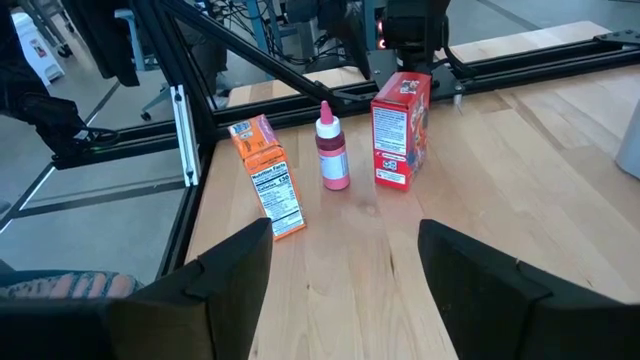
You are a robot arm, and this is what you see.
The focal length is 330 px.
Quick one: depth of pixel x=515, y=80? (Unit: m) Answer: ~0.525 meters
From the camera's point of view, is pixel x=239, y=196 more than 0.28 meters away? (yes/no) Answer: yes
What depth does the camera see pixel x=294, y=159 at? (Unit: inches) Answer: ~19.1 inches
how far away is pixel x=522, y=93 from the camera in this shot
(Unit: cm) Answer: ~51.0 centimeters
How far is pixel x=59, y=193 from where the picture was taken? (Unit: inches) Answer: ~75.2 inches
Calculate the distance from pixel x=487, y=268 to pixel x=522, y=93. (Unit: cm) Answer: ~54.7 centimeters
